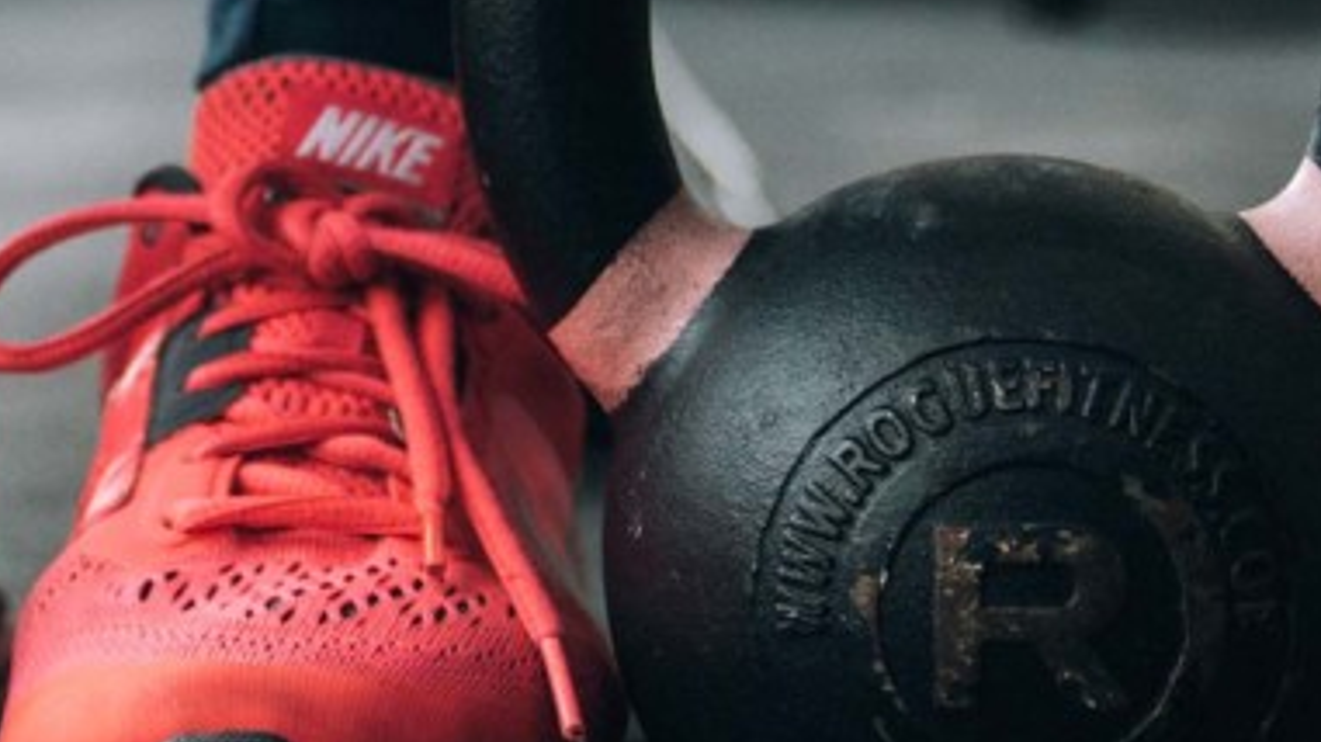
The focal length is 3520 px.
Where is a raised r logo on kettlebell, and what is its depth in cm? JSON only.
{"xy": [1021, 618], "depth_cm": 55.4}
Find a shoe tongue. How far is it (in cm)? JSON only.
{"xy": [341, 154], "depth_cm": 70.7}
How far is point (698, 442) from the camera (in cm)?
58.3
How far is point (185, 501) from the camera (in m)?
0.643
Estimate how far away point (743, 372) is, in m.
0.581
